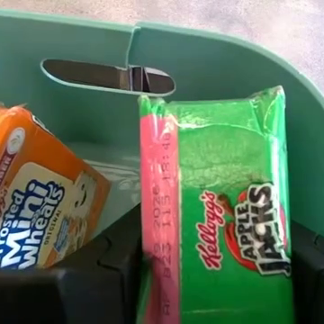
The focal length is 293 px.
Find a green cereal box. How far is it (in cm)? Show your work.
Position in the image: (226, 224)
Edges: (142, 205), (288, 205)
Apparent span = 288 − 142 = 146 px
True span ≈ 3.5 cm
Distance from the camera = focal length × true span / apparent span = 293 × 3.5 / 146 = 7.0 cm
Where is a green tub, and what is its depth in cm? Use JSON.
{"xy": [6, 45], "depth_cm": 11.6}
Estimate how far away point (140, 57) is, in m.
0.11
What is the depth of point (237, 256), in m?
0.07
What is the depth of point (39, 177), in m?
0.12
